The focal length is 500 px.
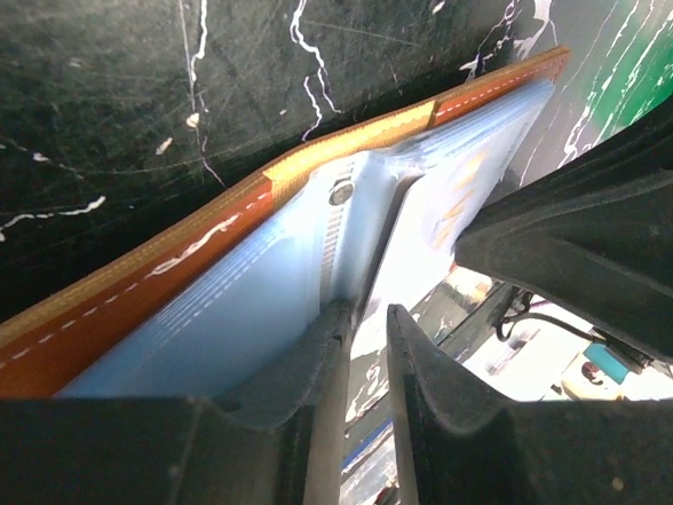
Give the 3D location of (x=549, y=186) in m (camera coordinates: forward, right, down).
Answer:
(0.149, 0.066, -0.021)

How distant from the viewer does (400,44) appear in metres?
0.093

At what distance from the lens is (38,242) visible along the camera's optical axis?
0.219ft

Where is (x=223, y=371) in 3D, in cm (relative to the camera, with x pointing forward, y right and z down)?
(10.1, -2.2, 2.4)

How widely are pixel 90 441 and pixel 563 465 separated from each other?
1.19 inches

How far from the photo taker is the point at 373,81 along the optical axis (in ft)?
0.313

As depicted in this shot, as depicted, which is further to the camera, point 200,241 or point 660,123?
point 660,123

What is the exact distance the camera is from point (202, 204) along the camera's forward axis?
0.084 m

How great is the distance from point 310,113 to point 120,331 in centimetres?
4.7

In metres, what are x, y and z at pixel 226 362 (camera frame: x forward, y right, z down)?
(0.100, -0.022, 0.022)

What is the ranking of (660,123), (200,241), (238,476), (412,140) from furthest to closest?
(660,123)
(412,140)
(200,241)
(238,476)

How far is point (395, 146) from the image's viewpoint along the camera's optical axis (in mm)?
106

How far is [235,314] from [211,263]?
14 mm

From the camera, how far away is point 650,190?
11.9cm

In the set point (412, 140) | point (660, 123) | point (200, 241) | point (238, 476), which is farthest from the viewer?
point (660, 123)

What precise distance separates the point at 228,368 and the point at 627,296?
117mm

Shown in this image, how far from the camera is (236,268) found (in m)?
0.087

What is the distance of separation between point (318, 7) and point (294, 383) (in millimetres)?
60

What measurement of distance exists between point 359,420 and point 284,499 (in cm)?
25.6

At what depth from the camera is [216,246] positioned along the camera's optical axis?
0.272 ft

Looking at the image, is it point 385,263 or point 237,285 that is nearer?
point 237,285

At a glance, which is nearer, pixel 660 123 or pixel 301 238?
pixel 301 238

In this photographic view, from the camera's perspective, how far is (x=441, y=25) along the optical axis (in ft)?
0.326
